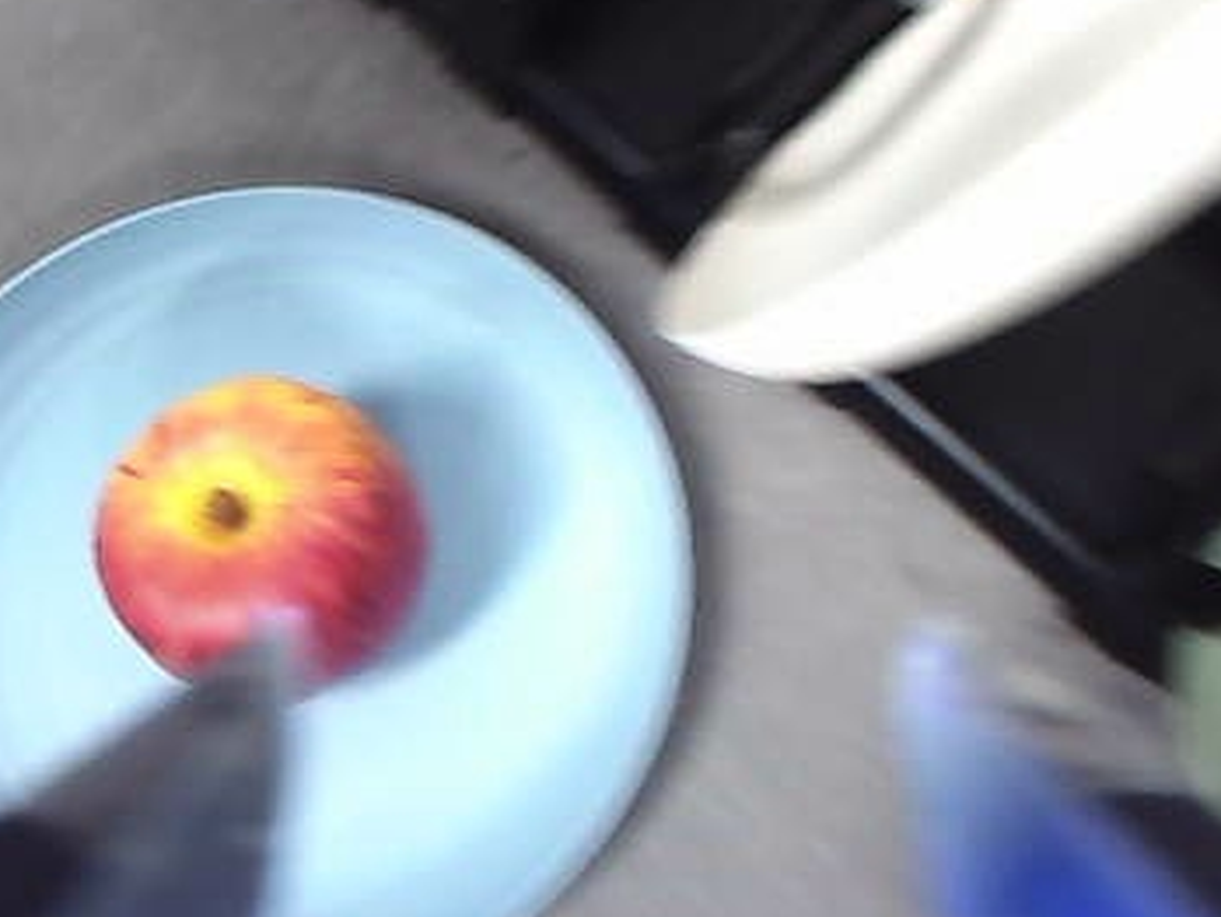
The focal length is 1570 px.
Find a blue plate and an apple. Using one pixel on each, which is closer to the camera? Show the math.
Blue plate: pixel (470, 768), depth ≈ 38.2 cm
Apple: pixel (260, 505), depth ≈ 33.5 cm
Comparison: 33.5 < 38.2
Answer: apple
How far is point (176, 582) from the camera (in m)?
0.33
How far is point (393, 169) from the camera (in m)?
0.43
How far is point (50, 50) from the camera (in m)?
0.44
